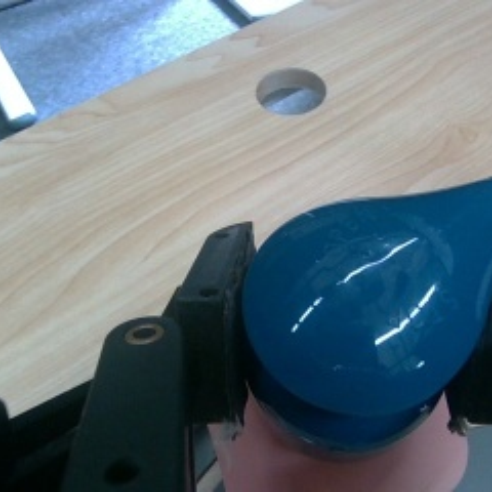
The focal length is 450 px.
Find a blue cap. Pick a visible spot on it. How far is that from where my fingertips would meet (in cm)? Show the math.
Where the fingertips would meet: pixel (333, 276), depth ≈ 11.4 cm
Blue cap: pixel (374, 308), depth ≈ 7.5 cm
Forward = object depth - fingertip depth = 7.5 - 11.4 = -3.9 cm
Right of the fingertips ≈ 0.4 cm
Down from the fingertips ≈ 0.3 cm
Straight-line distance = √(forward² + right² + down²) = √((-3.9)² + 0.4² + 0.3²) = 3.9 cm
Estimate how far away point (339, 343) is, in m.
0.074
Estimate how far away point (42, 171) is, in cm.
28.2
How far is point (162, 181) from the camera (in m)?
0.275
